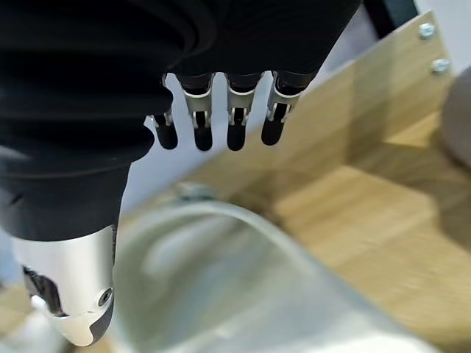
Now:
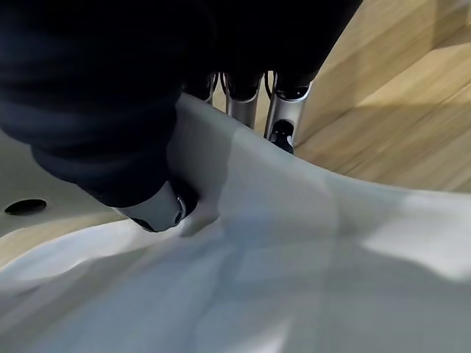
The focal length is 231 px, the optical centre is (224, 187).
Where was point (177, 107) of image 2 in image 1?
moved
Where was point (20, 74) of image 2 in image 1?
on the gripper
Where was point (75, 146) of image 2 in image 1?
on the gripper
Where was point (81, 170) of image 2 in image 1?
on the gripper
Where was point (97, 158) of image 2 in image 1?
on the gripper
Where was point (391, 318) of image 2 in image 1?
out of view
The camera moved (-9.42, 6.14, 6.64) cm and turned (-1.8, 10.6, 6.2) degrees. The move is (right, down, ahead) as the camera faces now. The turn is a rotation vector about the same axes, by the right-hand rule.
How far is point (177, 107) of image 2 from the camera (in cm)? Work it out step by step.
In image 1: it moved, so can't triangulate
Estimated depth ≈ 8.9 cm
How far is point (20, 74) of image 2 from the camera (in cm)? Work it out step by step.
In image 1: it moves with the camera, so can't triangulate
Estimated depth ≈ 4.2 cm
